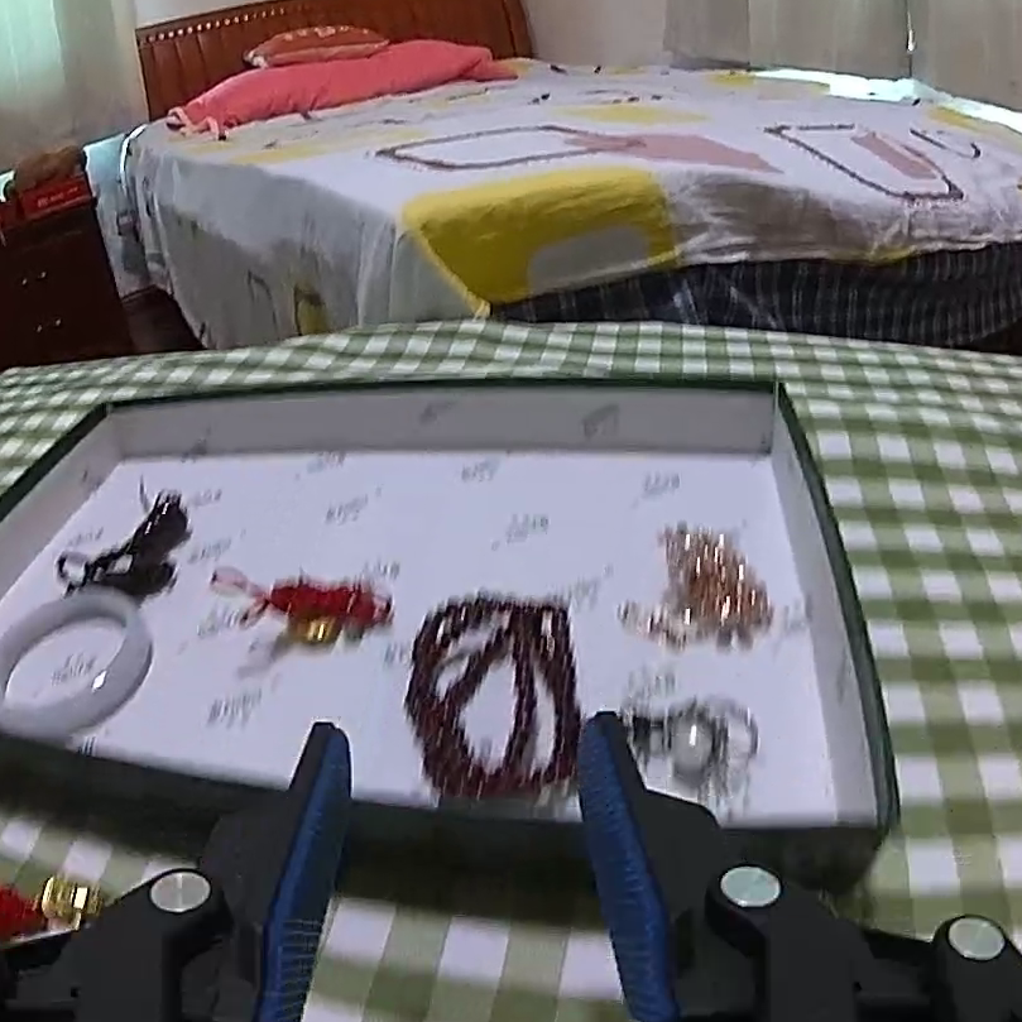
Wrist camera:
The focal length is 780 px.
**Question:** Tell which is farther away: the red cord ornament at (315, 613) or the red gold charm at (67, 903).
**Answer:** The red cord ornament is deeper.

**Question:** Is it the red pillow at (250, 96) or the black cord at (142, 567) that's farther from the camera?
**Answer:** The red pillow is deeper.

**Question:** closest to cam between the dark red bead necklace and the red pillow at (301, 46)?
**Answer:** The closer one is the dark red bead necklace.

